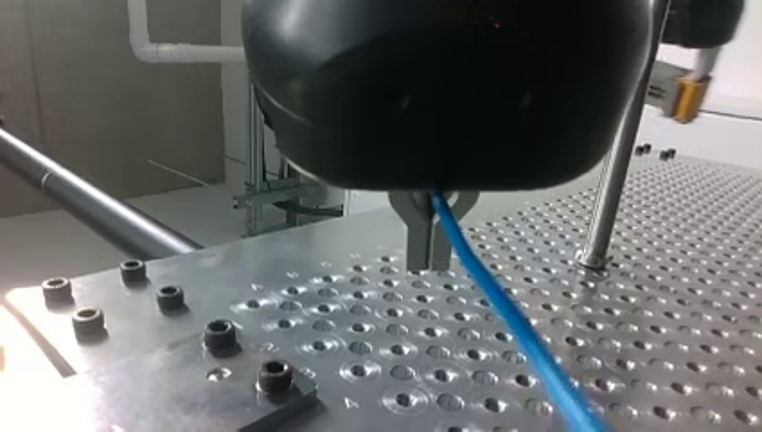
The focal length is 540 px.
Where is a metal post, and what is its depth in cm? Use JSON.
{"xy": [146, 240], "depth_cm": 34.9}
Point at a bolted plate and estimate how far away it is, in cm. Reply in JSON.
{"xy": [398, 337], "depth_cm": 20.7}
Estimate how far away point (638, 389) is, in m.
0.192
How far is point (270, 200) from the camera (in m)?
2.038
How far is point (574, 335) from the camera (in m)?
0.221
